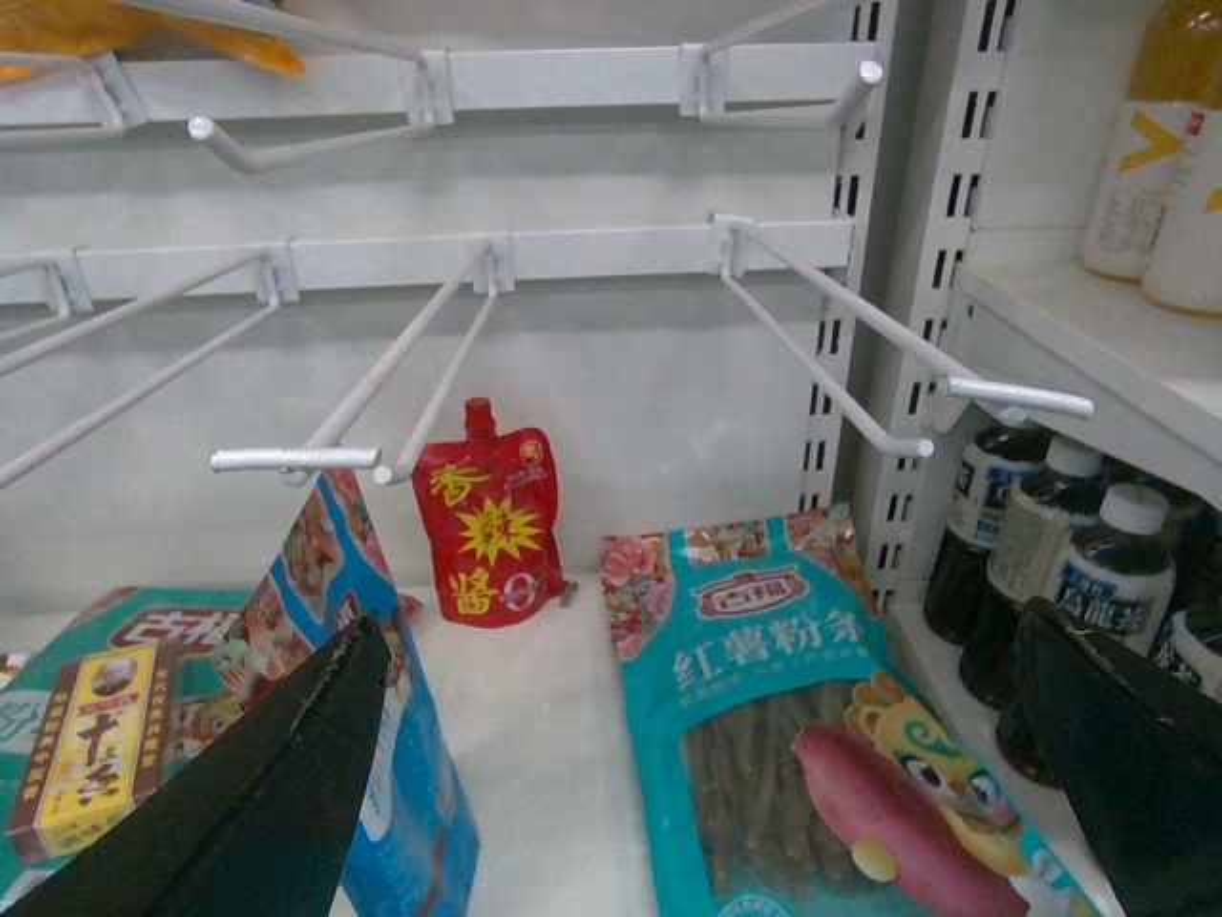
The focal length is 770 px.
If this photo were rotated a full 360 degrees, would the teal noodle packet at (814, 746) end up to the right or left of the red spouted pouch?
right

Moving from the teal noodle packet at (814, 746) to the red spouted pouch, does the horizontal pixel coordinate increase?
no

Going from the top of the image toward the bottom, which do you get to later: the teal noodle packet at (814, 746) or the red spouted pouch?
the teal noodle packet

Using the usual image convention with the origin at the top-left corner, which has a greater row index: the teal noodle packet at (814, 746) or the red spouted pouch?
the teal noodle packet

